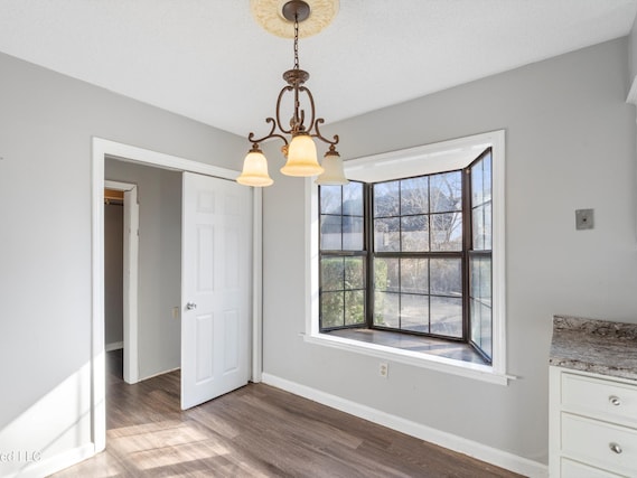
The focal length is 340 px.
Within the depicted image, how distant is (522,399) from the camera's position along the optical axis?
6.94ft

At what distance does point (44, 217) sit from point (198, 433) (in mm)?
1833

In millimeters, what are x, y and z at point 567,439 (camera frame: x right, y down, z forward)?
(1030, 833, 1462)

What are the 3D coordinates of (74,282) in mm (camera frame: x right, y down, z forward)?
(-1605, 287, 2161)

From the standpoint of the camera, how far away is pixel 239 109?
2.71 metres

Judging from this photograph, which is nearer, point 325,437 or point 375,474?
point 375,474

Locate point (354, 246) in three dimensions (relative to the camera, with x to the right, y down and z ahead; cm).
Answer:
(36, 8, 351)

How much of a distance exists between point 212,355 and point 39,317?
1.41 metres

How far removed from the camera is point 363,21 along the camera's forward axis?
5.51 ft

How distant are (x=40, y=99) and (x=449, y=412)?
132 inches

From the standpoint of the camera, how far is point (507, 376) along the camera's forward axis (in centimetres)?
215

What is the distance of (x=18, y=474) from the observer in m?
1.88

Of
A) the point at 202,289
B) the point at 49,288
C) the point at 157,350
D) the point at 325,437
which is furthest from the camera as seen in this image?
the point at 157,350

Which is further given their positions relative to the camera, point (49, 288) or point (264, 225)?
point (264, 225)

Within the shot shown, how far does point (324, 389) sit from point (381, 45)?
105 inches

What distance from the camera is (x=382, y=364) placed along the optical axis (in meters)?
2.68

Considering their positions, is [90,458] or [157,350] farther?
[157,350]

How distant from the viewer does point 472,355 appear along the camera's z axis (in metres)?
2.66

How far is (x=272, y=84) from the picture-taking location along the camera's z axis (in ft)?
7.54

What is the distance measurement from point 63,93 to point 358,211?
102 inches

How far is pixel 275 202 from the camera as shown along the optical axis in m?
3.38

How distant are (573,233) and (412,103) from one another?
4.46 feet

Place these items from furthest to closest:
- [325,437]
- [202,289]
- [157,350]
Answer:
[157,350] > [202,289] > [325,437]
